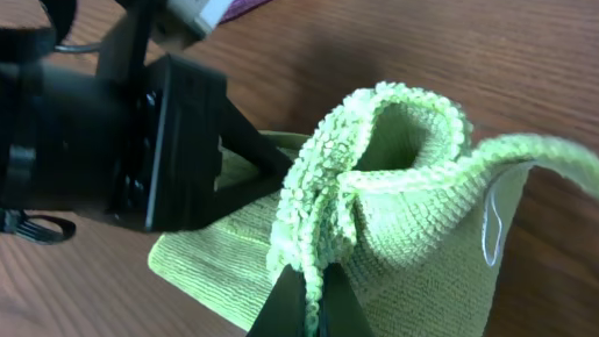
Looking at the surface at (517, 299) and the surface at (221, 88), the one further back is the surface at (517, 299).
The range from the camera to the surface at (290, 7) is 32 cm.
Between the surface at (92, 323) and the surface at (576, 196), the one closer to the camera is the surface at (576, 196).
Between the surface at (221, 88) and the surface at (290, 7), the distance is 21 cm.
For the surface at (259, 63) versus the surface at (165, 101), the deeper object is the surface at (259, 63).
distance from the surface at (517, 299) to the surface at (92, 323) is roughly 25 cm
